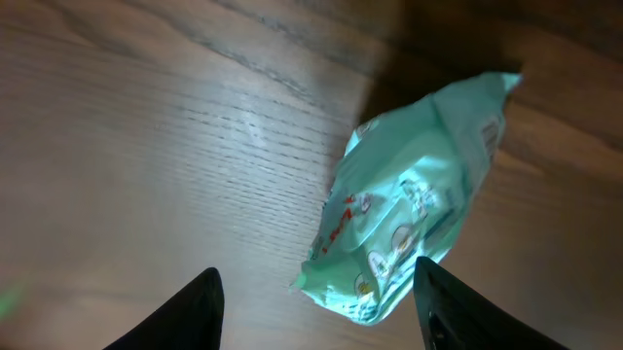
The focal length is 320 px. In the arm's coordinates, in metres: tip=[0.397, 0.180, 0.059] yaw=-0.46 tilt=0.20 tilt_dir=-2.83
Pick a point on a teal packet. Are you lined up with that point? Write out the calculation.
Teal packet: at (414, 164)
Going straight down, the gripper lands at: (321, 213)
Error right in the image ≈ 0.031 m
Error up in the image ≈ 0.025 m
Image right, in the arm's axes = (cos(yaw), sin(yaw)) = (cos(-0.46), sin(-0.46)) = (0.896, -0.444)
Image up, in the arm's axes = (-sin(yaw), cos(yaw)) = (0.444, 0.896)
Move = error right × image right + error up × image up = 0.031 × (0.896, -0.444) + 0.025 × (0.444, 0.896) = (0.039, 0.009) m
New position = tip + move = (0.397, 0.180) + (0.039, 0.009) = (0.436, 0.189) m
Distance to move = √(0.039² + 0.009²) = 0.040 m
Lined up (within 0.02 m)? 0.040 ≥ 0.02, so no
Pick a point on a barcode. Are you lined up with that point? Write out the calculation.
Barcode: at (490, 130)
Going straight down, the gripper lands at: (321, 213)
Error right in the image ≈ 0.056 m
Error up in the image ≈ 0.035 m
Image right, in the arm's axes = (cos(yaw), sin(yaw)) = (cos(-0.46), sin(-0.46)) = (0.896, -0.444)
Image up, in the arm's axes = (-sin(yaw), cos(yaw)) = (0.444, 0.896)
Move = error right × image right + error up × image up = 0.056 × (0.896, -0.444) + 0.035 × (0.444, 0.896) = (0.066, 0.006) m
New position = tip + move = (0.397, 0.180) + (0.066, 0.006) = (0.463, 0.186) m
Distance to move = √(0.066² + 0.006²) = 0.066 m
Lined up (within 0.02 m)? 0.066 ≥ 0.02, so no
